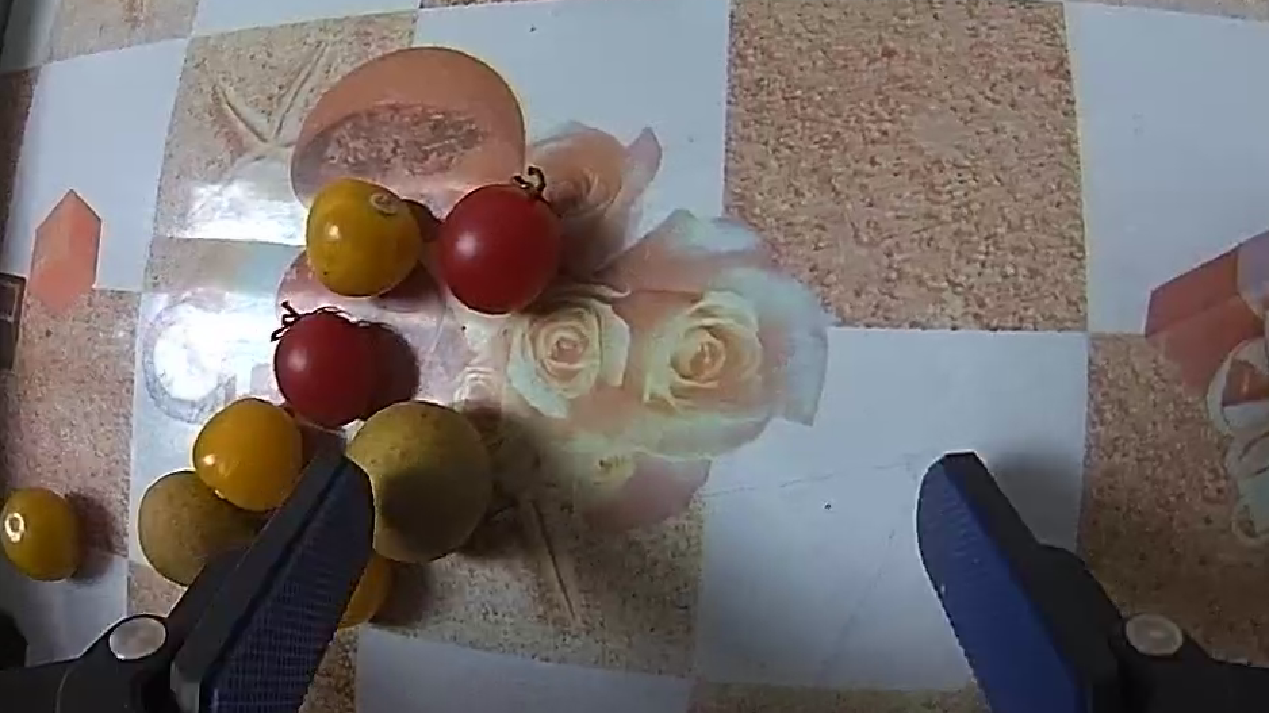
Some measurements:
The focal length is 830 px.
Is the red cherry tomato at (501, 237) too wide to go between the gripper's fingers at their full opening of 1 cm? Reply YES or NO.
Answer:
YES.
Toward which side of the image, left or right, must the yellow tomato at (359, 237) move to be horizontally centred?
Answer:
Right.
